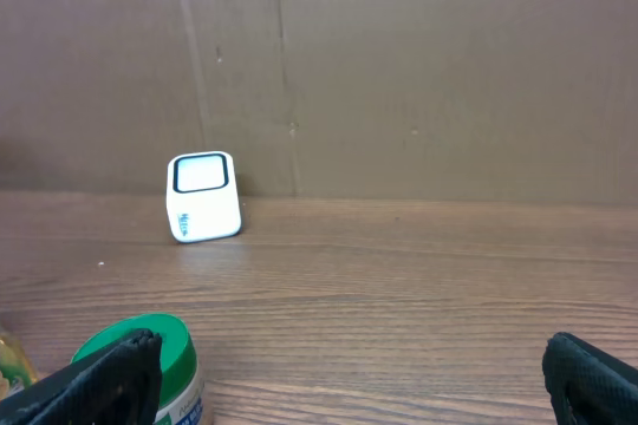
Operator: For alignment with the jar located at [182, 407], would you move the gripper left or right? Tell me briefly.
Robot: Left, judging by the image.
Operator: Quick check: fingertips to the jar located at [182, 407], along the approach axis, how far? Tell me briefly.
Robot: I'd say 8.8 centimetres.
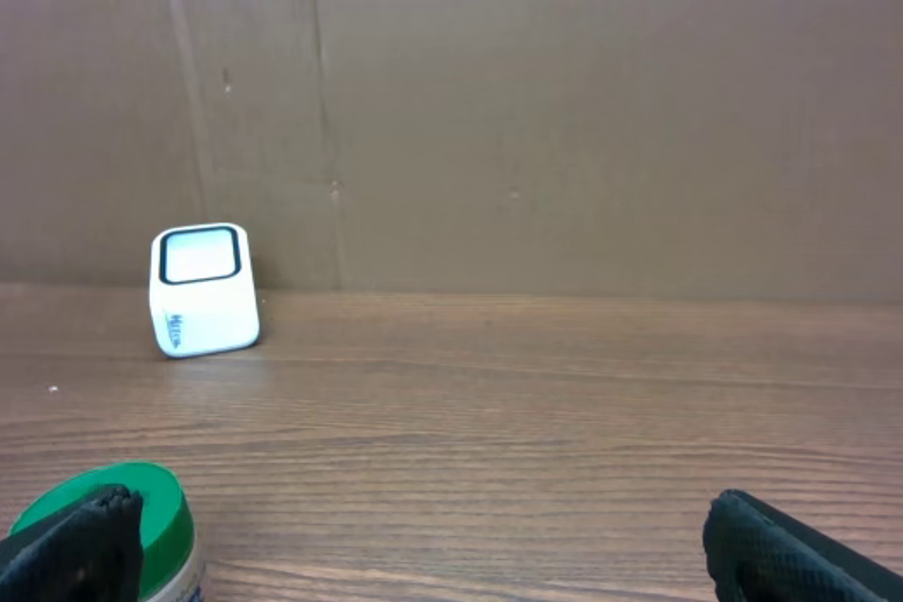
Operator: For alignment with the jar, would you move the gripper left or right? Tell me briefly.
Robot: Left, judging by the image.
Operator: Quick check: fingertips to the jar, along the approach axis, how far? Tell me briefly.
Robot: I'd say 8.8 centimetres.
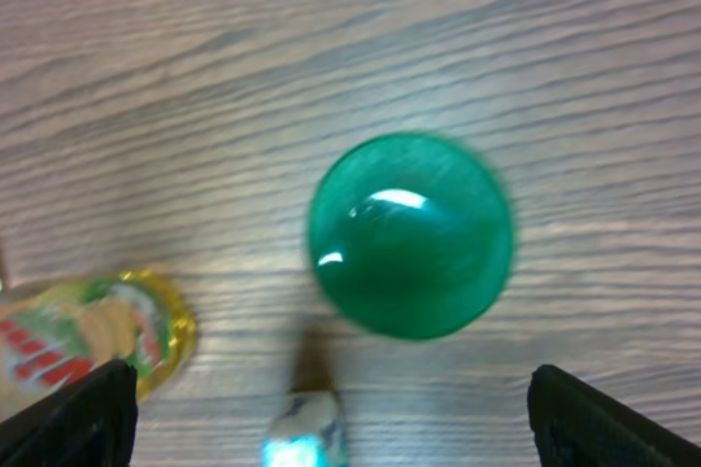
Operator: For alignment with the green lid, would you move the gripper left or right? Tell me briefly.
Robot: Right, judging by the image.
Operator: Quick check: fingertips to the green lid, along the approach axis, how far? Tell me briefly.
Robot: I'd say 4.7 centimetres.
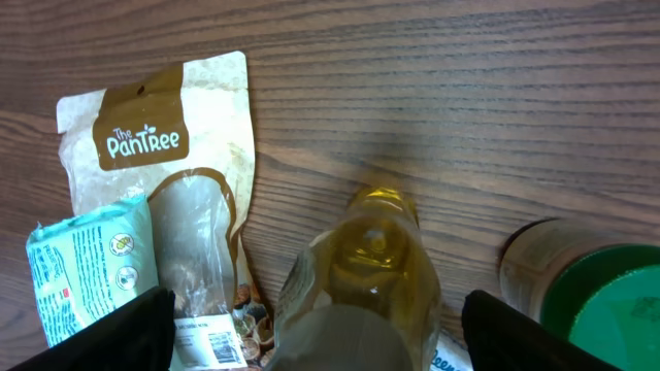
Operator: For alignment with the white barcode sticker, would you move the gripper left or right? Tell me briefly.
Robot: Left, judging by the image.
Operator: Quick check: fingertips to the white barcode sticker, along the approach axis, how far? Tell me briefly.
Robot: I'd say 7.3 centimetres.
